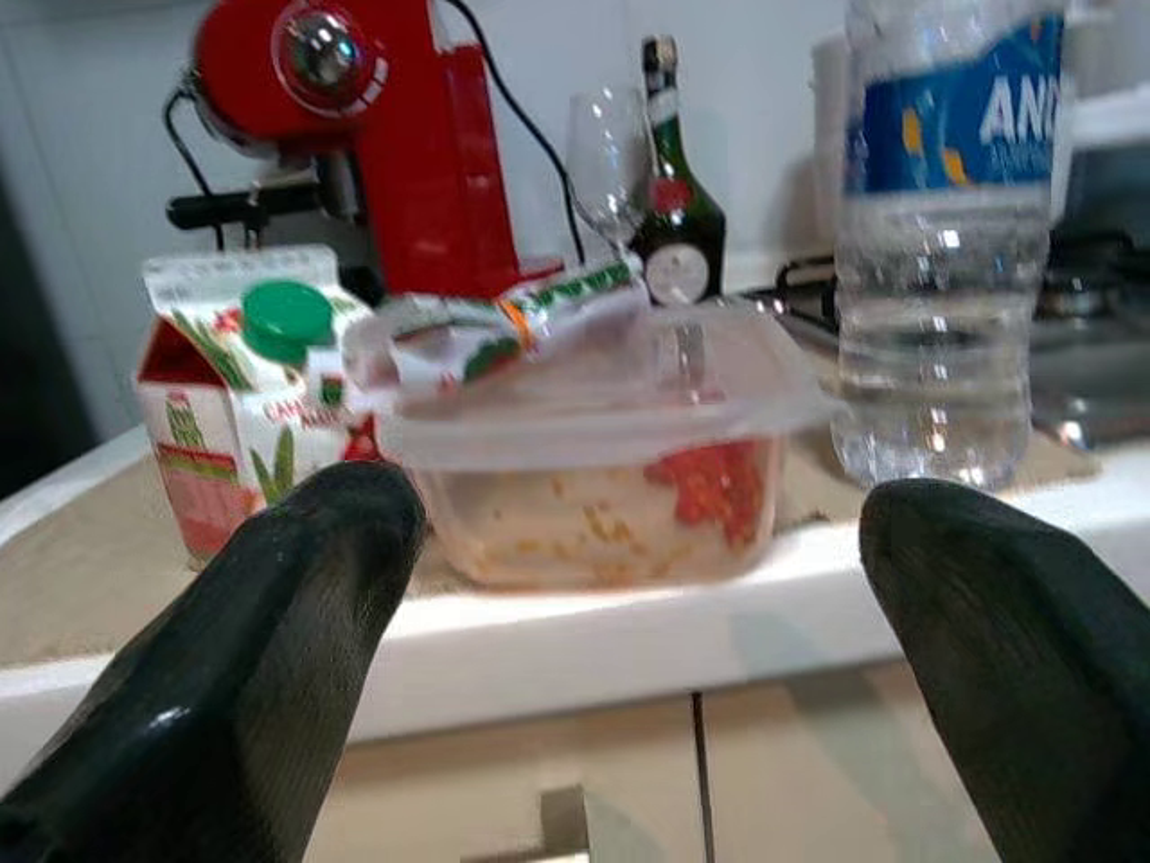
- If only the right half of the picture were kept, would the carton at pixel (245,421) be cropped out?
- Yes.
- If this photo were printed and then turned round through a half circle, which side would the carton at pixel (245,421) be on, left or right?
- Right.
